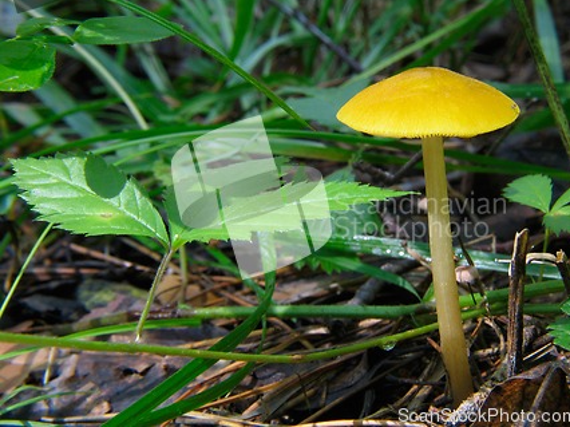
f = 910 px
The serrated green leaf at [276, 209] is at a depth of 20.8 cm.
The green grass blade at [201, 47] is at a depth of 21.6 cm.
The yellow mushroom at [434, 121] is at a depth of 19.1 cm.
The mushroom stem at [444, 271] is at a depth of 21.2 cm.
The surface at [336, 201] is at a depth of 20.4 cm.
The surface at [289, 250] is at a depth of 27.4 cm.
